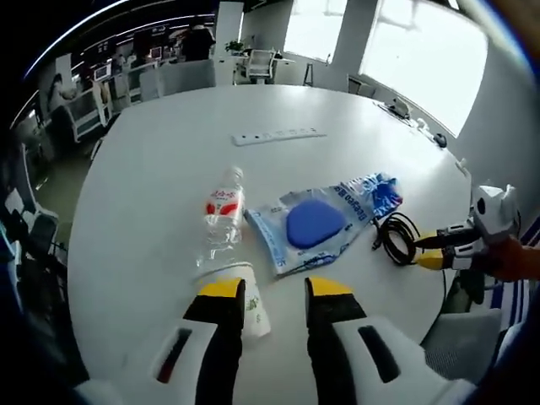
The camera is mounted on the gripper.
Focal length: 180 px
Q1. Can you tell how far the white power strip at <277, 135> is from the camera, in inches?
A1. It's roughly 18.2 inches from the lens.

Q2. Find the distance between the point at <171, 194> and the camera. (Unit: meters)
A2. Roughly 0.286 meters.

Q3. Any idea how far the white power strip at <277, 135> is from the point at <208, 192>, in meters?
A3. Looks like 0.261 meters.

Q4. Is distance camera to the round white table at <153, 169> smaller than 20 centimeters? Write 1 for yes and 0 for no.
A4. 0

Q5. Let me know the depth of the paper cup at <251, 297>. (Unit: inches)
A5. I'd say 6.1 inches.

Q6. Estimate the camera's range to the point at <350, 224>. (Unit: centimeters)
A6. The depth is 29.0 centimeters.

